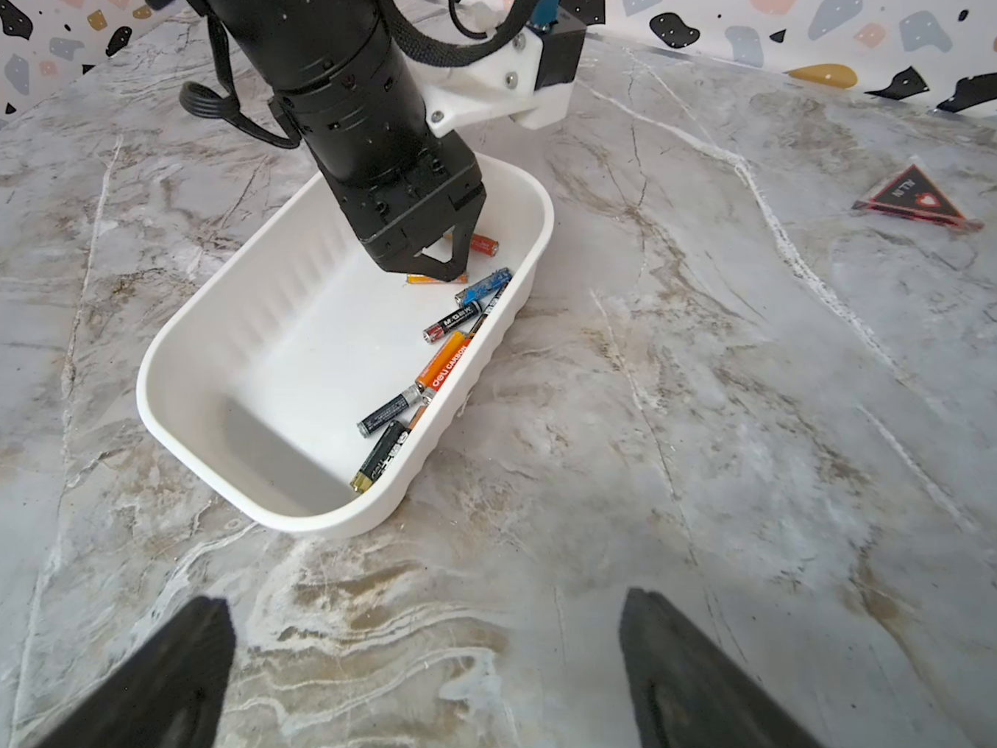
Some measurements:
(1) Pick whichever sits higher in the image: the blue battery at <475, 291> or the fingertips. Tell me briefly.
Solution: In the image, the blue battery at <475, 291> appears higher than the fingertips.
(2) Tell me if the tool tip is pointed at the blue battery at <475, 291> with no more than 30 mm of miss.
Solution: no
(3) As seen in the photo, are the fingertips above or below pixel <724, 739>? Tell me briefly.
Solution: In the photo, the fingertips are above pixel <724, 739>.
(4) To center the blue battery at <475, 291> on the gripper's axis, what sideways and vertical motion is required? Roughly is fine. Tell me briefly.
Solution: It's 29 mm right and 37 mm down.
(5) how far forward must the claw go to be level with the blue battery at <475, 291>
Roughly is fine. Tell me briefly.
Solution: 252 mm in the pointing direction.
